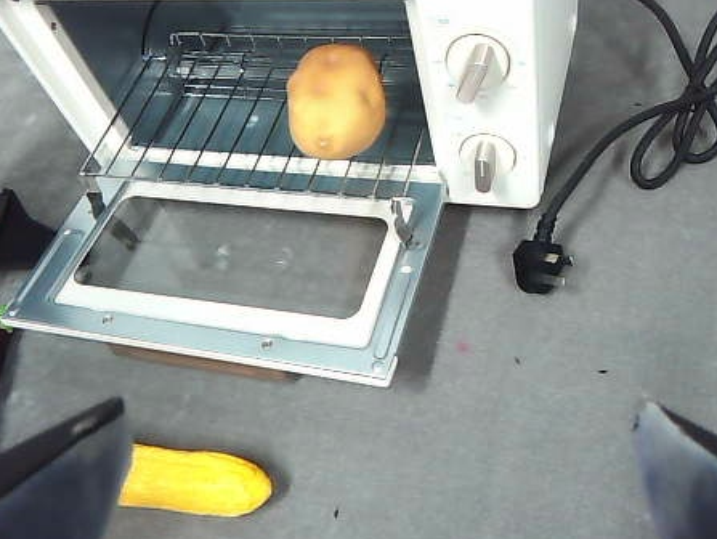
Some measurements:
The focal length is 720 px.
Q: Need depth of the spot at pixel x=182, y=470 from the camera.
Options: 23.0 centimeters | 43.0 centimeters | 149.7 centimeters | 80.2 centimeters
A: 43.0 centimeters
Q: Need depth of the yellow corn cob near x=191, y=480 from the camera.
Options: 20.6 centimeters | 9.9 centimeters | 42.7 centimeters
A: 42.7 centimeters
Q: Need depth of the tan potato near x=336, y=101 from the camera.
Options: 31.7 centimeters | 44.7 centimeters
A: 44.7 centimeters
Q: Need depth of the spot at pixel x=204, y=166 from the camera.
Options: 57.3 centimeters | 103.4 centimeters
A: 57.3 centimeters
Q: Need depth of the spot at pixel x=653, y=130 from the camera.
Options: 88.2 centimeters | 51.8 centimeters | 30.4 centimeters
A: 51.8 centimeters
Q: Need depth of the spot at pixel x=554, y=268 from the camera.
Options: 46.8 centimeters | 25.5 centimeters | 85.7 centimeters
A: 46.8 centimeters
